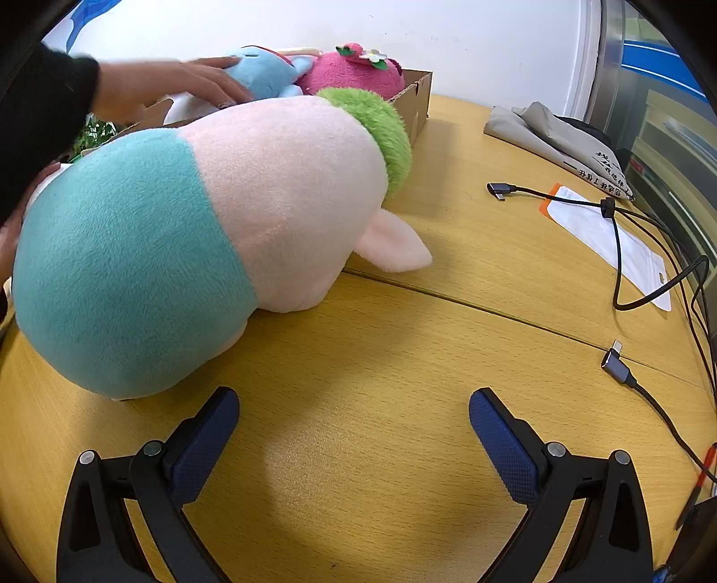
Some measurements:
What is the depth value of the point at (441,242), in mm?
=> Depth: 176 millimeters.
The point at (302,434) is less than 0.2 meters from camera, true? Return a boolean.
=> true
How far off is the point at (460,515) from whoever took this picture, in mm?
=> Roughly 83 millimeters.
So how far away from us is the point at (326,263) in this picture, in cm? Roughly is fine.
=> Its depth is about 11 centimeters.
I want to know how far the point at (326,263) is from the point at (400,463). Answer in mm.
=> 86 millimeters
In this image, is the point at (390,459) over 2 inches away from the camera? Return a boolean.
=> true
